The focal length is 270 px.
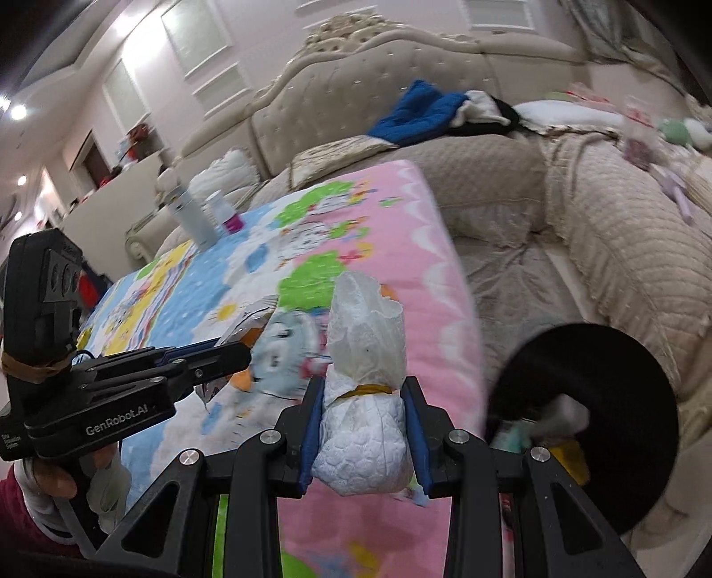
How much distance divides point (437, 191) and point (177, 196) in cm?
86.3

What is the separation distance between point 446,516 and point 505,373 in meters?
0.126

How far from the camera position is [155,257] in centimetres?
140.1

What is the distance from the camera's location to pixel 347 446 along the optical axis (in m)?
0.081

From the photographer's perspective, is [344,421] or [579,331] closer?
[344,421]

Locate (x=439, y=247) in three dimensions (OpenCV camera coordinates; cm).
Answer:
(8.6, -7.2, 27.5)

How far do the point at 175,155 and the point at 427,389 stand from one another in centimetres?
263.3

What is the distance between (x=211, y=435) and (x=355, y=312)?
0.189 metres

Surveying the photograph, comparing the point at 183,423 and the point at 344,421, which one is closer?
the point at 344,421

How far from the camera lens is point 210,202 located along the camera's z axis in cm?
48.3

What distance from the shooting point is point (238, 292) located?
35.2 cm

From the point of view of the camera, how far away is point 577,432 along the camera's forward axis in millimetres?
238

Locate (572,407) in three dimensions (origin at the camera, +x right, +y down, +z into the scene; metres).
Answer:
(0.257, 0.109, 0.242)

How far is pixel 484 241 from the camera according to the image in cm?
102.7

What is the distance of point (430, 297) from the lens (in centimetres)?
23.2

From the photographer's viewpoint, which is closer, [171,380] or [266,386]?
[171,380]

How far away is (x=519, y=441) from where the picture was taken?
25.5cm
